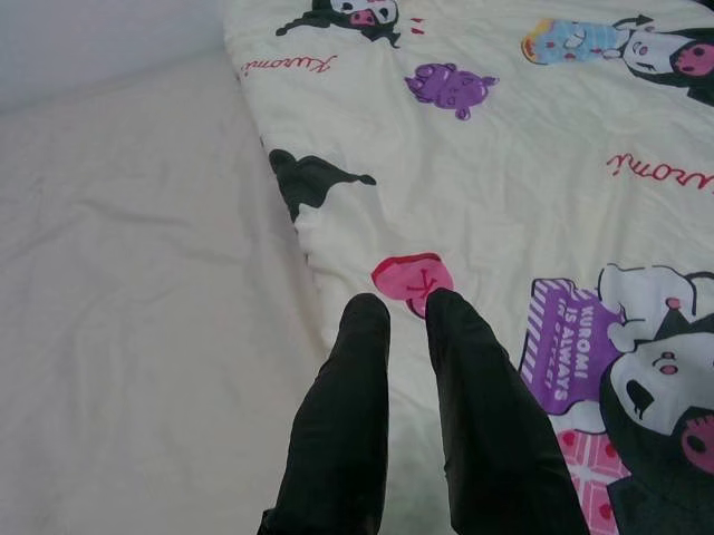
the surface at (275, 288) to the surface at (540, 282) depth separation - 11 centimetres.
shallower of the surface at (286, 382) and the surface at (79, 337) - The surface at (286, 382).
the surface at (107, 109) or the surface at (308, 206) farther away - The surface at (107, 109).
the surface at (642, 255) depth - 38 centimetres.
